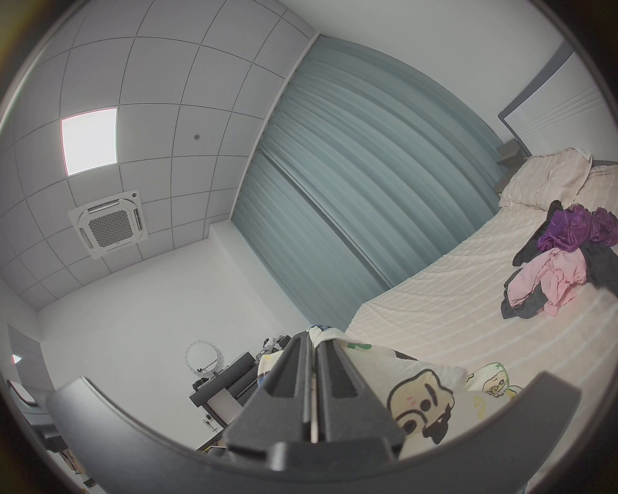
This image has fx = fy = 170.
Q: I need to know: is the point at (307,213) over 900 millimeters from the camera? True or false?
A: true
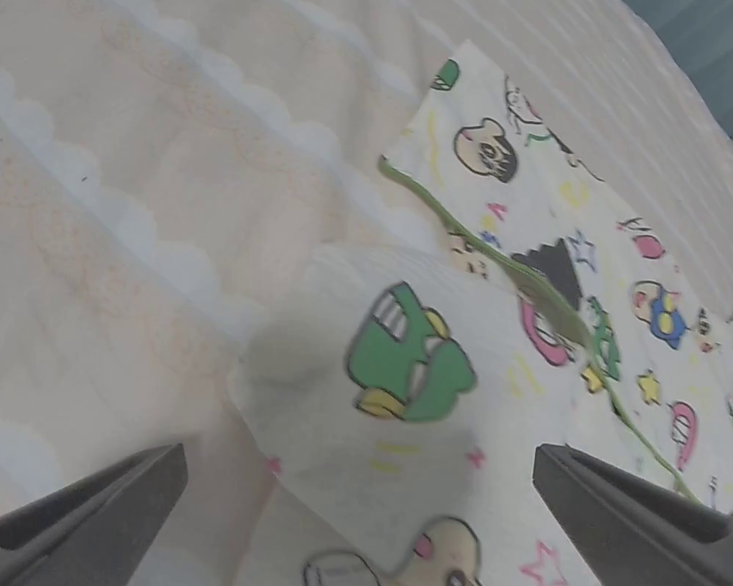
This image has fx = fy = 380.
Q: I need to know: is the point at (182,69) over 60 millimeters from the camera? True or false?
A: true
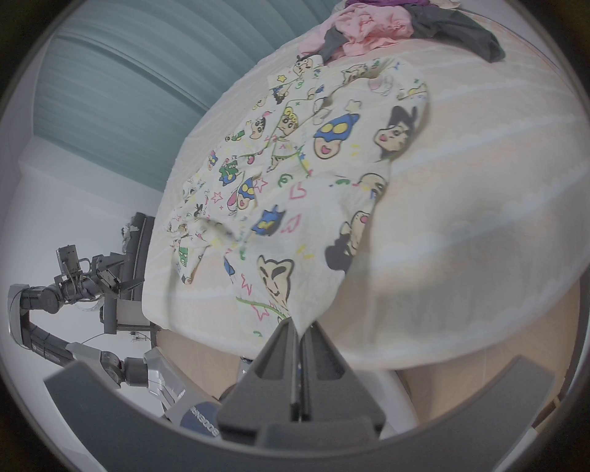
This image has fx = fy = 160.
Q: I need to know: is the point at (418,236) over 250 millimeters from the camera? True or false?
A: false
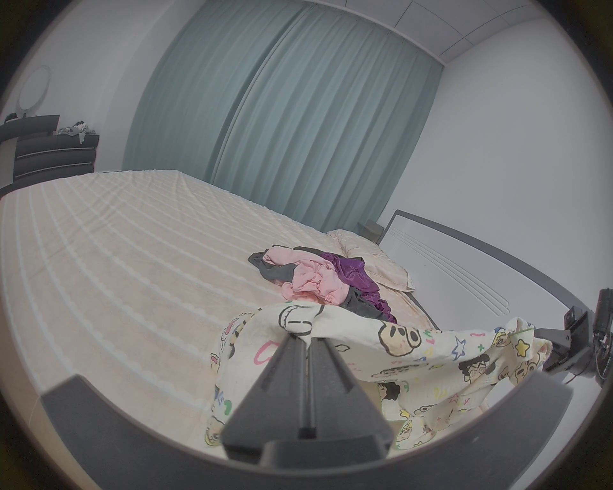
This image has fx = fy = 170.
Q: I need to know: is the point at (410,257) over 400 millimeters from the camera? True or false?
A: true
